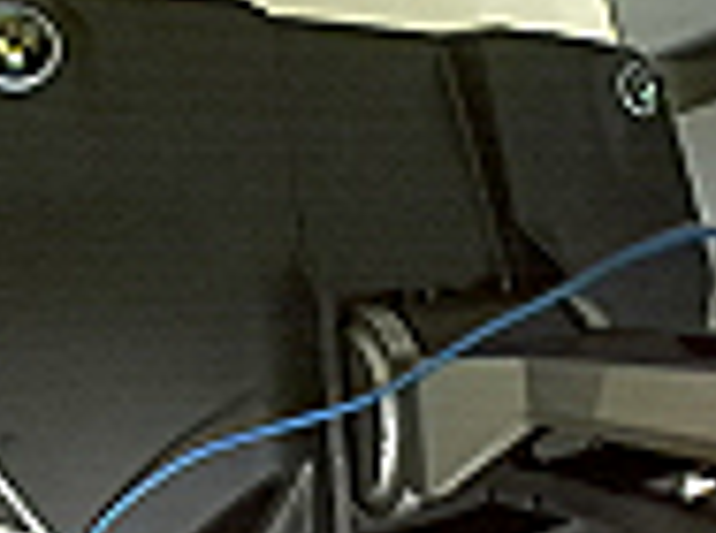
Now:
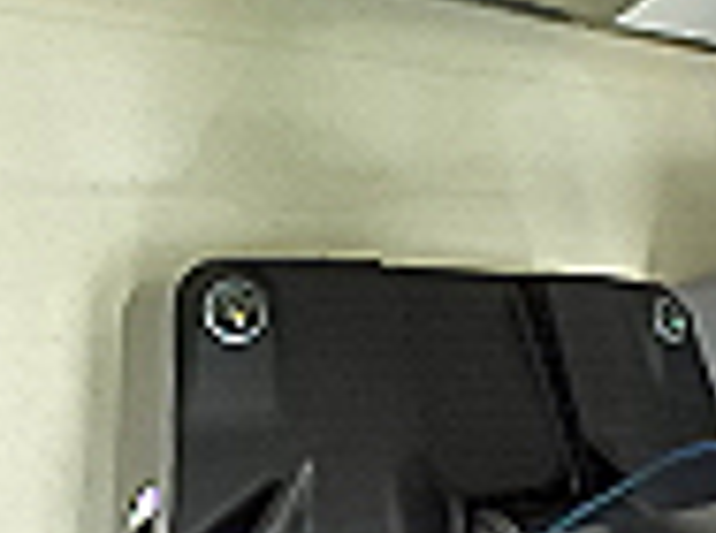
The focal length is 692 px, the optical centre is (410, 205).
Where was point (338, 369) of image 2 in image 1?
[175, 130]
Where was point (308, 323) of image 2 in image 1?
[130, 68]
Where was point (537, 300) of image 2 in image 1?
[468, 62]
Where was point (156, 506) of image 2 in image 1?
out of view
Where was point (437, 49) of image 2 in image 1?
out of view
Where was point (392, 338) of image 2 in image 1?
[256, 94]
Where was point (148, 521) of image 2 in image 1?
out of view
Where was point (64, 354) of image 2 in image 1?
out of view
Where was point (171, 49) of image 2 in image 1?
out of view
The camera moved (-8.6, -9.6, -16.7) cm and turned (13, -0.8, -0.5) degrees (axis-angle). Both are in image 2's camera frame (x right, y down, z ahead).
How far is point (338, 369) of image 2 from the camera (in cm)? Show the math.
Same point in image 1: (175, 130)
Lens distortion: small
With the camera's turn undone = (175, 130) rotated by (-13, 0.8, 0.5) degrees = (186, 286)
Shift in x = 186 - 338 = -152 px
Pixels from centre = 186 - 410 = -224 px
Depth = (focal length × move right - pixels from centre × move ahead) / shift = (692 × (-8.6) - (-224) × (-16.7)) / (-152) = (-5951.2 - 3740.8) / (-152) = -9692 / (-152) = 63.8 cm
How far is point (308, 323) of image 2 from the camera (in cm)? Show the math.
Same point in image 1: (130, 68)
Lens distortion: small
With the camera's turn undone = (130, 68) rotated by (-13, 0.8, 0.5) degrees = (147, 225)
Shift in x = 147 - 308 = -161 px
Pixels from centre = 147 - 410 = -263 px
Depth = (focal length × move right - pixels from centre × move ahead) / shift = (692 × (-8.6) - (-263) × (-16.7)) / (-161) = (-5951.2 - 4392.1) / (-161) = -10343.3 / (-161) = 64.2 cm
